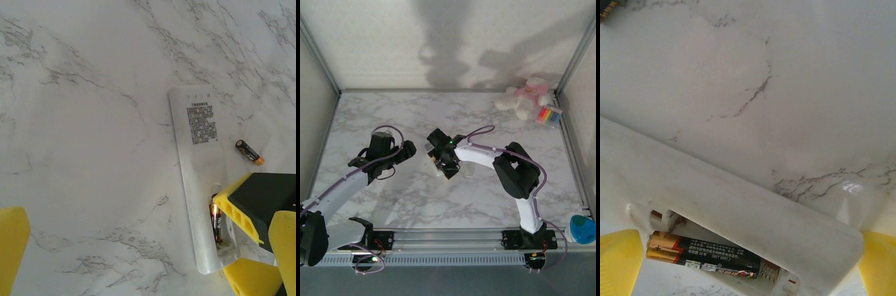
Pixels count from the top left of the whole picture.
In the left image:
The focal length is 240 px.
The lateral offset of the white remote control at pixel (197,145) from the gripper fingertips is 0.043 m right.
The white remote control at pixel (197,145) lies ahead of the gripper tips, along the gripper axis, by 0.129 m.
